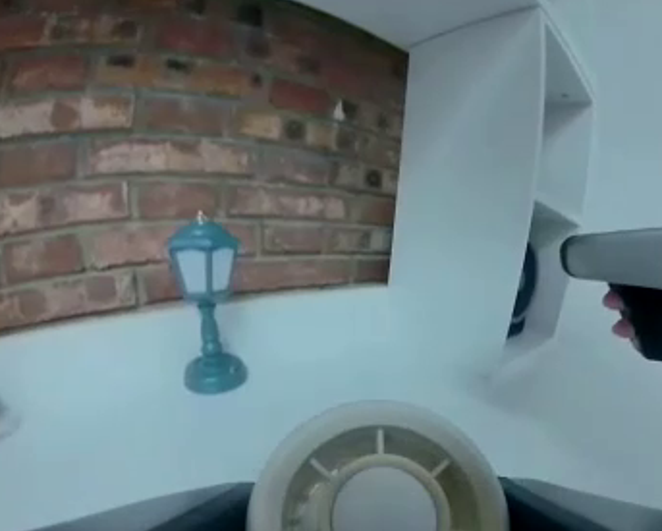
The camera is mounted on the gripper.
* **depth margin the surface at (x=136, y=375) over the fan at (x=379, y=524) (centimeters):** 26
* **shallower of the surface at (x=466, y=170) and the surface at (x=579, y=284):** surface at (x=466, y=170)
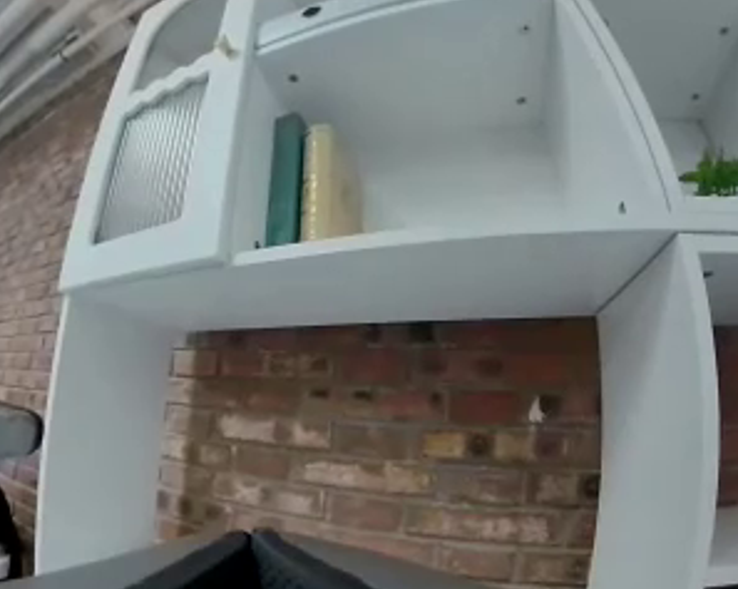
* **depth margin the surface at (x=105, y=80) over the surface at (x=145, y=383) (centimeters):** 67
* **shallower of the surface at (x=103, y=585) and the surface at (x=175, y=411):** surface at (x=103, y=585)
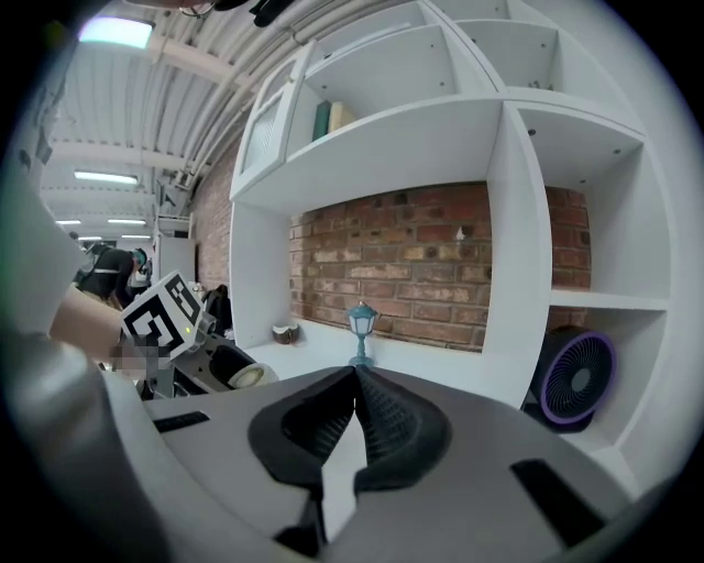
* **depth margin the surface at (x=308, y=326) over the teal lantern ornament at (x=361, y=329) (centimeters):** 20
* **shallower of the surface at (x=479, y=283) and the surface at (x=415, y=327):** surface at (x=479, y=283)
